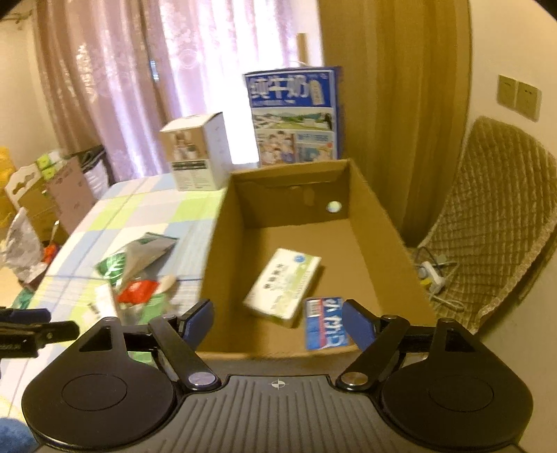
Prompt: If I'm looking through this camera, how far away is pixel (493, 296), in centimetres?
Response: It's 50.8 centimetres away.

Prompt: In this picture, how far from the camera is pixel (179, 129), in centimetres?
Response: Approximately 55.6 centimetres.

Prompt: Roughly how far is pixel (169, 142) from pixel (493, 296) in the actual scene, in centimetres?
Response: Approximately 94.1 centimetres.

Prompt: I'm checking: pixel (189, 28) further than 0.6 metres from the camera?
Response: yep

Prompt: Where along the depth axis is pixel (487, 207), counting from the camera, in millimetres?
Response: 549 millimetres from the camera.

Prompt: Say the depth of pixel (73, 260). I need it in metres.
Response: Looks like 0.510 metres.

